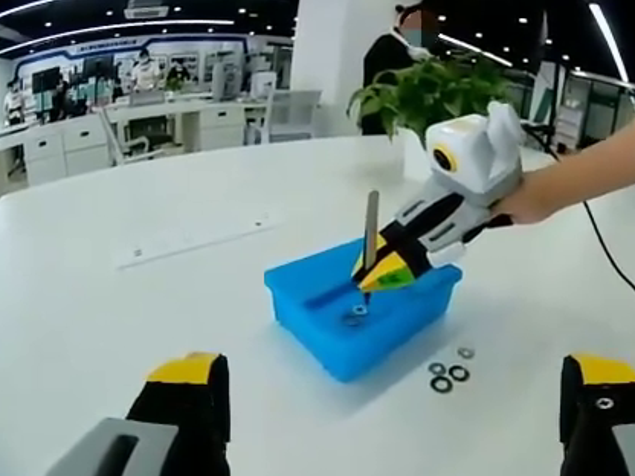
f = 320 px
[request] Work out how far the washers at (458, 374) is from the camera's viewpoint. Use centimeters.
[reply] about 24.8 centimeters
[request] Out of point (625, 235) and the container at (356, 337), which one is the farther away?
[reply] point (625, 235)
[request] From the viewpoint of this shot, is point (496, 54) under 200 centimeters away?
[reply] no
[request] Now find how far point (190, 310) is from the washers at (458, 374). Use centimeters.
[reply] about 27.5 centimeters
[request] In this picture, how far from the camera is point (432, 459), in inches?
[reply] about 7.0 inches
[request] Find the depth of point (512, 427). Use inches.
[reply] about 7.3 inches
